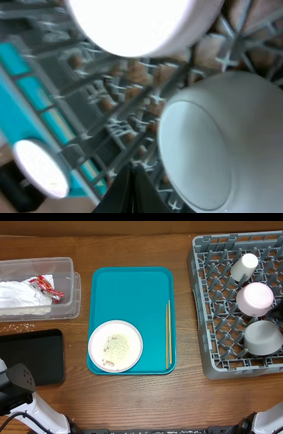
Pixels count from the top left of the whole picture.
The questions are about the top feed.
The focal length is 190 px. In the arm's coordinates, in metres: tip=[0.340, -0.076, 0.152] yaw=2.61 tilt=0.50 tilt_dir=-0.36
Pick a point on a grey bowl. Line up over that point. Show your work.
Grey bowl: pixel (233, 142)
Where the gripper would land: (197, 80)
Error right in the image ≈ 0.043 m
Error up in the image ≈ 0.001 m
Image right, in the arm's axes = (cos(yaw), sin(yaw)) = (cos(2.61), sin(2.61)) = (-0.862, 0.507)
Image up, in the arm's axes = (-sin(yaw), cos(yaw)) = (-0.507, -0.862)
Move = error right × image right + error up × image up = 0.043 × (-0.862, 0.507) + 0.001 × (-0.507, -0.862) = (-0.038, 0.021) m
Target = tip + move = (0.340, -0.076) + (-0.038, 0.021) = (0.302, -0.055) m
Distance to move = √((-0.038)² + 0.021²) = 0.043 m
Lined up already (within 0.02 m)? 0.043 ≥ 0.02, so no
